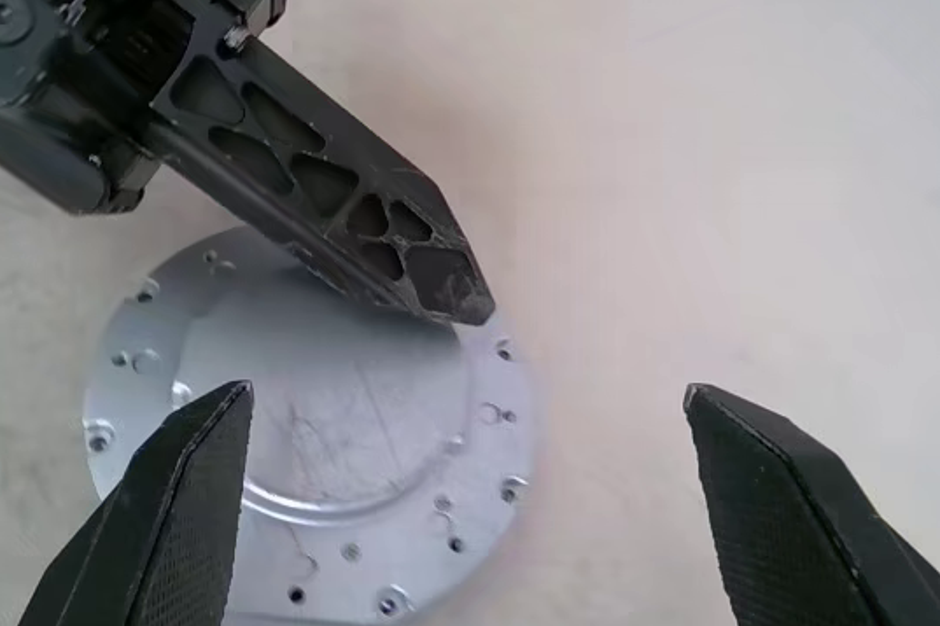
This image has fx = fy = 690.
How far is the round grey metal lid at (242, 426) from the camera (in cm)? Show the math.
Actual size ≈ 10.2 cm
Edges: (92, 372), (509, 522)
Size in the image = √((509 - 92)² + (522 - 372)²) = 443 px
Depth = focal length × actual size / size in the image = 690 × 10.2 / 443 = 15.9 cm
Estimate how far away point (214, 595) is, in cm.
8.1
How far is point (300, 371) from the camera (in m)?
0.16
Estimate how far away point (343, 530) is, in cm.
14.8
